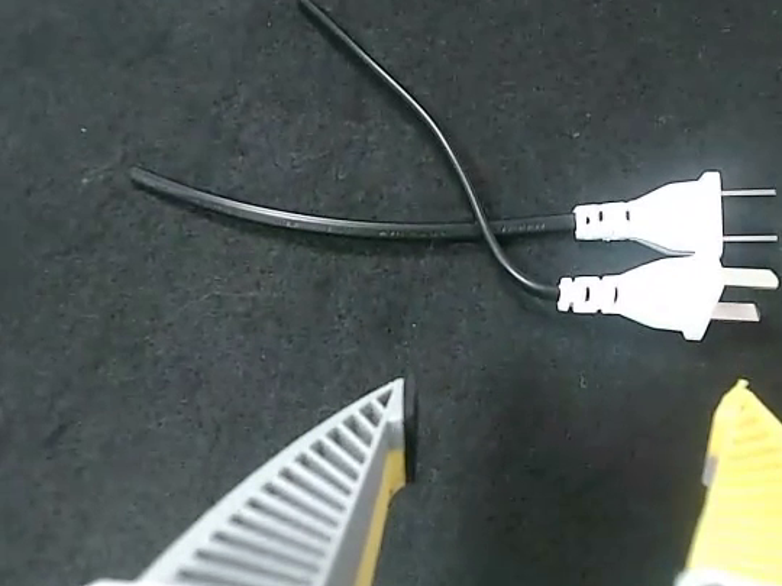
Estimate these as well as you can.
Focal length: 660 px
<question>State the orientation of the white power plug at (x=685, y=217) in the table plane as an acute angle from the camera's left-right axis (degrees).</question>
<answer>4 degrees.</answer>
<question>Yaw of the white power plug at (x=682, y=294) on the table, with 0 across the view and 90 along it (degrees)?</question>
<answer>1 degree.</answer>
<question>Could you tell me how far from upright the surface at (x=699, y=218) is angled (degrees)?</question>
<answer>73 degrees.</answer>
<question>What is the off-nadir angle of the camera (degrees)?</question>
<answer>16 degrees.</answer>
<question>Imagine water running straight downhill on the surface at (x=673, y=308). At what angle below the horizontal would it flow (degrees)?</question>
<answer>48 degrees.</answer>
